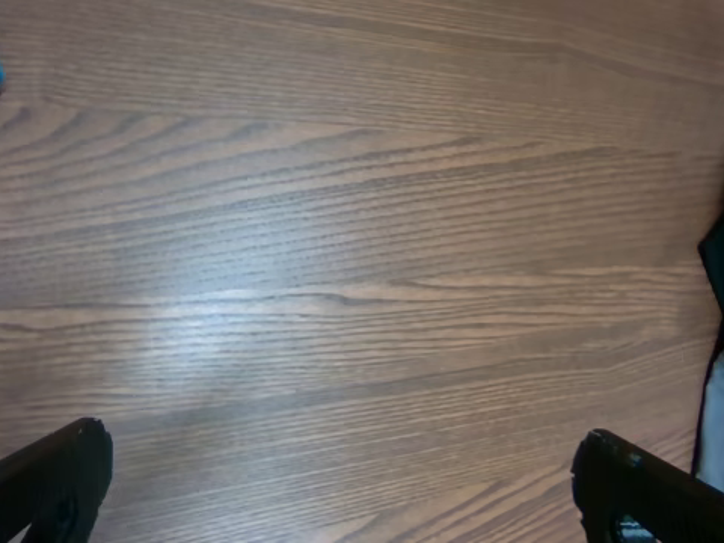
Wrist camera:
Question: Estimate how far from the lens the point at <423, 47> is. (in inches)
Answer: About 16.3 in from the camera.

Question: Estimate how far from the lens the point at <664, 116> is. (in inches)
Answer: About 21.2 in from the camera.

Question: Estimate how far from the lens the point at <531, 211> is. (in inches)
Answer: About 17.4 in from the camera.

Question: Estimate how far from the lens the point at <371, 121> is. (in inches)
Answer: About 15.1 in from the camera.

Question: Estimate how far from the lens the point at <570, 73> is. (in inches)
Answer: About 19.1 in from the camera.

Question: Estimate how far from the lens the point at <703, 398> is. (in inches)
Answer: About 20.0 in from the camera.

